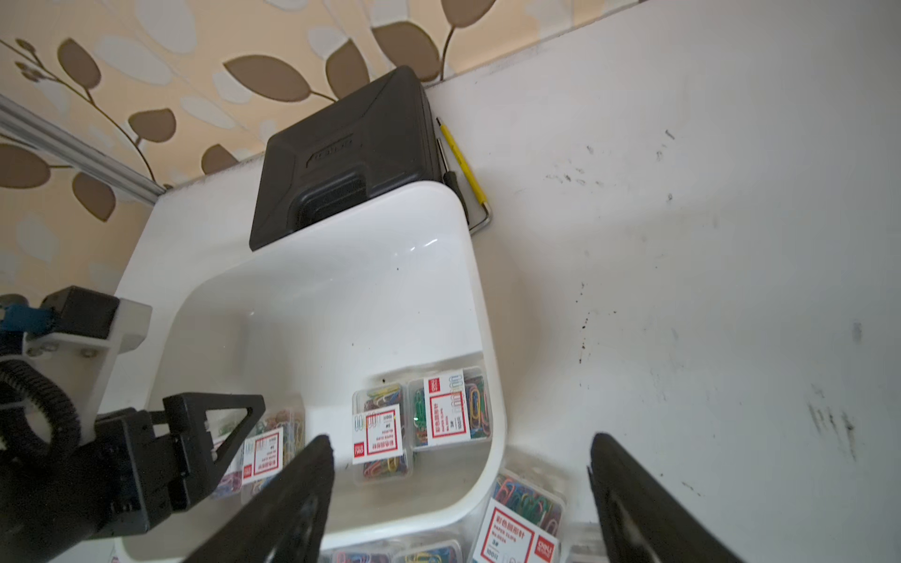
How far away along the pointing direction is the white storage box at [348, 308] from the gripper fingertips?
roughly 23.6 cm
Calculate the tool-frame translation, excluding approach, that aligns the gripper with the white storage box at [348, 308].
left 12.2 cm, down 9.8 cm
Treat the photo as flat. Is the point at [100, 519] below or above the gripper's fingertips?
below
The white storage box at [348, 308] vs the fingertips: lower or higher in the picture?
higher
